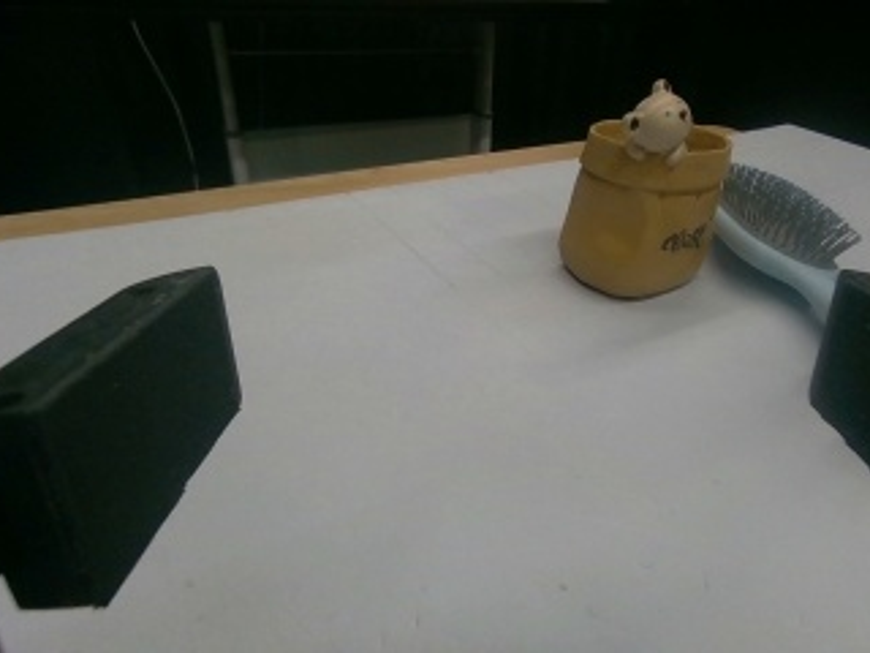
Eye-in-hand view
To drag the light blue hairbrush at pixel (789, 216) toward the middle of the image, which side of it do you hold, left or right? Left.
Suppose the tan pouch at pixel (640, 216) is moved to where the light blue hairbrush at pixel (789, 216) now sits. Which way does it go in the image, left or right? Right.
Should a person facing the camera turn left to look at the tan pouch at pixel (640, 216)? Yes.
